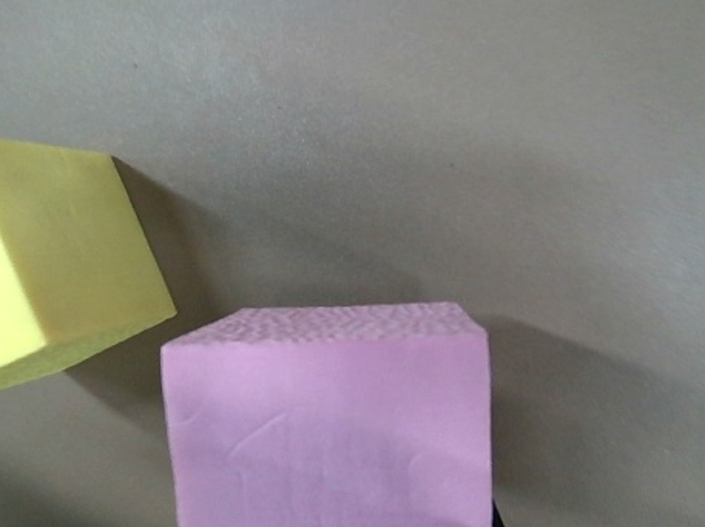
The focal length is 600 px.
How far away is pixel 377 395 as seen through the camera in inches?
4.08

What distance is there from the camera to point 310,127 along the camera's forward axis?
196mm

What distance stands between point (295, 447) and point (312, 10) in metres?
0.144

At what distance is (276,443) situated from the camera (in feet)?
0.347

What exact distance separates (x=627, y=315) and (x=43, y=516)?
0.234 metres

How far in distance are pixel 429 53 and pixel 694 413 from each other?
0.436ft

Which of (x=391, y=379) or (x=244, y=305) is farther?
(x=244, y=305)

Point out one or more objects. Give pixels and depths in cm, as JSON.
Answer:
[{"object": "yellow block", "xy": [28, 267], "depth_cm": 16.7}]

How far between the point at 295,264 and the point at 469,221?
0.060 metres

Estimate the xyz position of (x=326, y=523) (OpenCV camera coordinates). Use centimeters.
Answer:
(-0.5, 4.7, 10.7)

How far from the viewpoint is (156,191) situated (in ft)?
0.708

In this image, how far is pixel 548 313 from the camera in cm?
17.6

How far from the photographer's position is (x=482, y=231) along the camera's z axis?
18.1 centimetres

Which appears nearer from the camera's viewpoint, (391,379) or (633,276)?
(391,379)

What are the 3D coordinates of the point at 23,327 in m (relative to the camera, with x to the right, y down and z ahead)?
(-0.086, 0.017, 0.162)

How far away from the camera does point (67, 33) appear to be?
224mm

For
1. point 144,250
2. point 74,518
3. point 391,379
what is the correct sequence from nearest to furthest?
point 391,379 → point 144,250 → point 74,518

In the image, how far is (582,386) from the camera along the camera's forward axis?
0.571 feet
